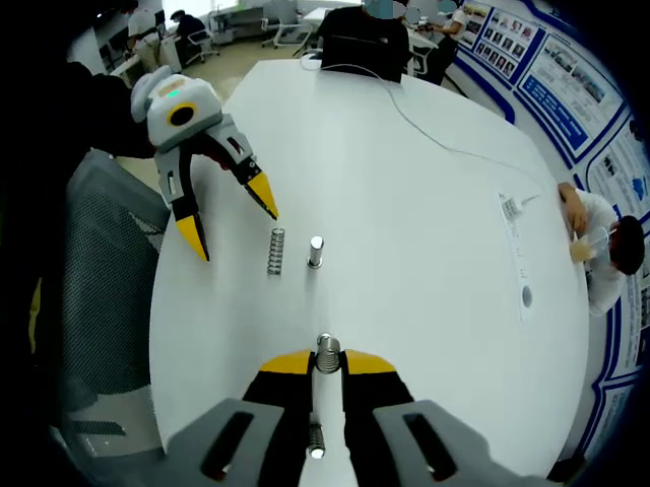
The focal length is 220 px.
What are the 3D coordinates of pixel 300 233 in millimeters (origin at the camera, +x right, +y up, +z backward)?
(-33, 20, -253)

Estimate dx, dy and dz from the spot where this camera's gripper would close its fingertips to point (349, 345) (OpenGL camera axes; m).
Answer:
(0.019, -0.040, -0.088)

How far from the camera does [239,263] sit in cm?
23.3

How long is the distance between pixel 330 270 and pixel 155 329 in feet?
0.776

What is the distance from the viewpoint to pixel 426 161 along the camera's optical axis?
325 millimetres

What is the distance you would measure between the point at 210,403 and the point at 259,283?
0.160m

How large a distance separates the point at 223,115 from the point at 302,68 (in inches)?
17.09

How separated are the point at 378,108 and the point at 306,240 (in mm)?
341

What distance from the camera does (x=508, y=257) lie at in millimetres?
281

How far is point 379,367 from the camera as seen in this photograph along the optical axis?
8.1cm

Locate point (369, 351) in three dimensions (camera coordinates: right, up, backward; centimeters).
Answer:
(4.5, -11.0, -21.3)

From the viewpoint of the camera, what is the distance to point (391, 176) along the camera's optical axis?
11.86 inches

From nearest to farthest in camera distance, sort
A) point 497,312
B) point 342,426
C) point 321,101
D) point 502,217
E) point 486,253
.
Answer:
point 342,426 < point 497,312 < point 486,253 < point 502,217 < point 321,101

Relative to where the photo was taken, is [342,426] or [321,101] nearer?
[342,426]

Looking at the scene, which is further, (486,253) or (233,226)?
(486,253)

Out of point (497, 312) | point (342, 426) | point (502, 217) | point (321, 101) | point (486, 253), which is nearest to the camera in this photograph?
point (342, 426)

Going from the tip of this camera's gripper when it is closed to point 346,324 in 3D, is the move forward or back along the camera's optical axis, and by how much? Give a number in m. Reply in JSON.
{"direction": "forward", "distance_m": 0.097}

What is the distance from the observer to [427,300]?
0.240m

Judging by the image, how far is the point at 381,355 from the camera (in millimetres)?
213

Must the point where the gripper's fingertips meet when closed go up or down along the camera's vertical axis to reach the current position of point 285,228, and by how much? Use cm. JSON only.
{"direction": "up", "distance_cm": 8.9}

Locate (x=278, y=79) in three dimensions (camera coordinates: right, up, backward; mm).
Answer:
(-121, 421, -391)

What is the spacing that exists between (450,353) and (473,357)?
0.155ft

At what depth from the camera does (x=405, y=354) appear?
215 mm

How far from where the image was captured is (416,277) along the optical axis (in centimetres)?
24.9

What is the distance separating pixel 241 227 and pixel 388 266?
0.186 m

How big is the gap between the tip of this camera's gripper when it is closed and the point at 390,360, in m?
0.125

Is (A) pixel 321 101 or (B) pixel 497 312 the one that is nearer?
(B) pixel 497 312
